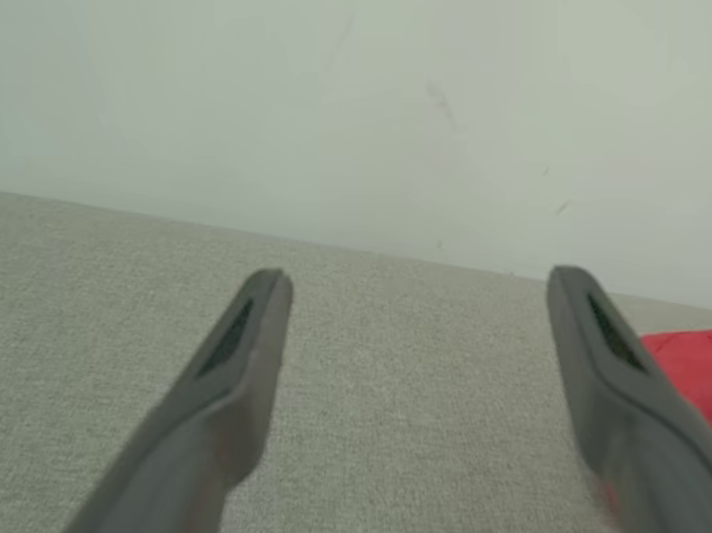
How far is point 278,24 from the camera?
22.05 inches

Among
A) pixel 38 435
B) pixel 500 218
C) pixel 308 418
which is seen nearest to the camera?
pixel 38 435

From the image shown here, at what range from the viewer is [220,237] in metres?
0.434

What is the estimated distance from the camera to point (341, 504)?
25.1cm

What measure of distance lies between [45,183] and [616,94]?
1.823ft

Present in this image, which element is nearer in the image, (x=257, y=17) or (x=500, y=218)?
(x=257, y=17)

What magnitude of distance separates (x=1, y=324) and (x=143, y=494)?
27.4cm

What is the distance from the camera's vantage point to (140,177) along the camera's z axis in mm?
625

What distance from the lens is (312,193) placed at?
643 millimetres

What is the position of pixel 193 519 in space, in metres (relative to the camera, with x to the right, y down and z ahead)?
(-0.017, 0.026, 0.072)

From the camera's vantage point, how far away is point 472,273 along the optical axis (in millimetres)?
462

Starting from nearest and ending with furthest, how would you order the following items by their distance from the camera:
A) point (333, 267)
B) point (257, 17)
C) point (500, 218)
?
1. point (333, 267)
2. point (257, 17)
3. point (500, 218)

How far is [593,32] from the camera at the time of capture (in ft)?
1.897

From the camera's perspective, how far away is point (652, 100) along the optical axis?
61.6cm

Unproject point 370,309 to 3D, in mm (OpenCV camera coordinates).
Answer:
(8, 25, 378)

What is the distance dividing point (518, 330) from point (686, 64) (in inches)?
15.21

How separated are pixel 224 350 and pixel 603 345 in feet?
0.162

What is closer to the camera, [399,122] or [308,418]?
[308,418]

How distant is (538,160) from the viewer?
641mm

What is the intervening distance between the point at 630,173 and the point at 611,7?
0.175 metres

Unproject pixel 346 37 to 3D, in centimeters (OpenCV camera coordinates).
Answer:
(-0.9, -20.6, 56.9)

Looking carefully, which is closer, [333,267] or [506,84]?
[333,267]

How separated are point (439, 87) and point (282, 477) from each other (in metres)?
0.433
